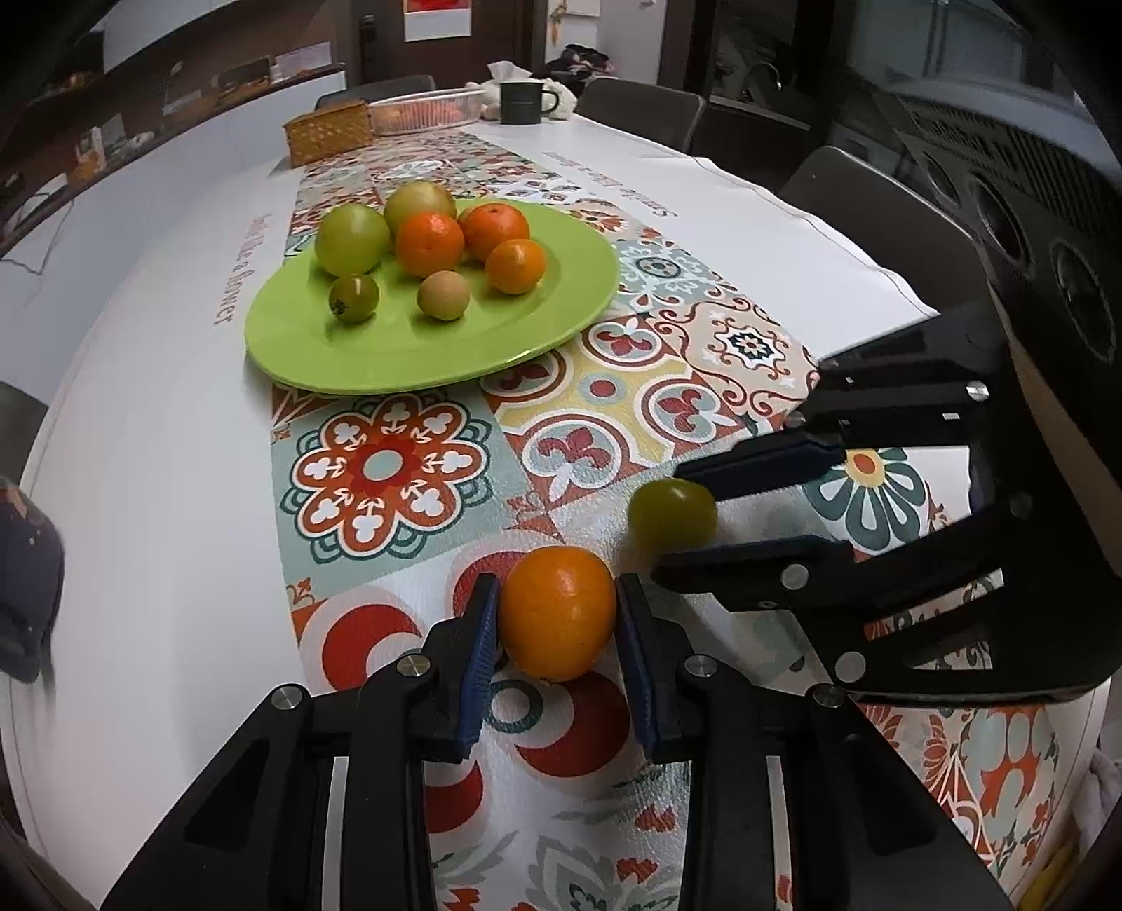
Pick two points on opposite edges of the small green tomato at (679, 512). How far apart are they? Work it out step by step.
Real span ≈ 2.8 cm
Endpoints: (628, 530), (714, 501)
Span in the image = √((714 - 628)² + (530 - 501)²) = 91 px
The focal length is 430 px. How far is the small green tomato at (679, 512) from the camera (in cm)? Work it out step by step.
Depth = focal length · real span / span in the image = 430 · 2.8 / 91 = 13.2 cm
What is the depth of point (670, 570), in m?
0.12
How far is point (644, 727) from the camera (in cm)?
7.0
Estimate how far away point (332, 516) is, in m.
0.14
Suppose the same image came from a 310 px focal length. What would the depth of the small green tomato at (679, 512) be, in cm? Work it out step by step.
Depth = focal length · real span / span in the image = 310 · 2.8 / 91 = 9.5 cm
